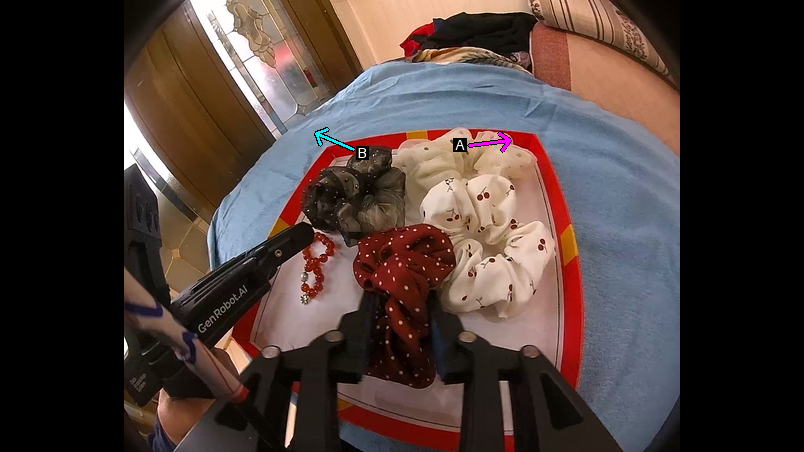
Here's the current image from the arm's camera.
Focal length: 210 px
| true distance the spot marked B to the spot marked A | 382 mm |
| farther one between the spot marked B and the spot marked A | The spot marked B |
